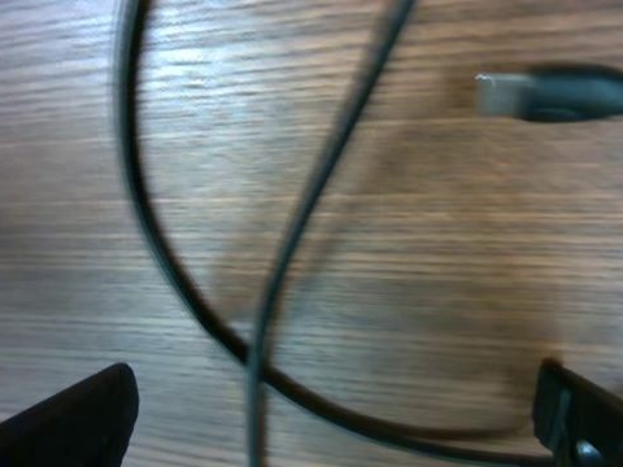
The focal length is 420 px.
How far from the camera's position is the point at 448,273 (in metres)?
0.089

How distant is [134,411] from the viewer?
3.84 inches

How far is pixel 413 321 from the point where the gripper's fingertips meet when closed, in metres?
0.022

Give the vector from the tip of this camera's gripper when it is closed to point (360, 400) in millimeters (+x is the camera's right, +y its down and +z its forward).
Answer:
(6, 9, 14)

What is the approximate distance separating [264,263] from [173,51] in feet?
0.164

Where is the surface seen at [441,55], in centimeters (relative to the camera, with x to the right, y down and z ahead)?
(2.4, -3.3, 7.5)

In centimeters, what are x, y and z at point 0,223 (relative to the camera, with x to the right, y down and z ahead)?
(-8.4, -0.3, 12.1)

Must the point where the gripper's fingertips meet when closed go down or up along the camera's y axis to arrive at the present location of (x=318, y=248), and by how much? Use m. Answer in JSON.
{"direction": "up", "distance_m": 0.031}

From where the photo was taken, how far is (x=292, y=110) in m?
0.087

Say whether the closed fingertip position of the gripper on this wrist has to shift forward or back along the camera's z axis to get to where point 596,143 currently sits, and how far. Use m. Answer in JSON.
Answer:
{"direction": "back", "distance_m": 0.022}

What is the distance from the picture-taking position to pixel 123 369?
0.093 metres

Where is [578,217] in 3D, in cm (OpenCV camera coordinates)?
(5.2, -0.3, 7.8)

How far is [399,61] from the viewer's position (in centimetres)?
7.8

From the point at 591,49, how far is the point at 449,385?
7.7 centimetres

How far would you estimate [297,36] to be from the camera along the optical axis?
0.081m

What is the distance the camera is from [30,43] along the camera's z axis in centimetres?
9.8

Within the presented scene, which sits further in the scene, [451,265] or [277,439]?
[277,439]

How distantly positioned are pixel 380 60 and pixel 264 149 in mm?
30

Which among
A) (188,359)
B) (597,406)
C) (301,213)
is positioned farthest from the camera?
(188,359)

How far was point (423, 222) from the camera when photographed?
87mm

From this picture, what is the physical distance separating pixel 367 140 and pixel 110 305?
8.5cm

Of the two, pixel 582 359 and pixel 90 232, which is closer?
pixel 582 359

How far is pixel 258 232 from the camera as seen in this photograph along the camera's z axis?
0.325 ft

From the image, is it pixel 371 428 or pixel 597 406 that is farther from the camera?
pixel 371 428

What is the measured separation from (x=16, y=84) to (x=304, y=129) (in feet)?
0.232

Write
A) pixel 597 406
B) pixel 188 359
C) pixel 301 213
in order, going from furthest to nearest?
pixel 188 359 → pixel 301 213 → pixel 597 406

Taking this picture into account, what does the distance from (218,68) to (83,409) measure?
0.229ft
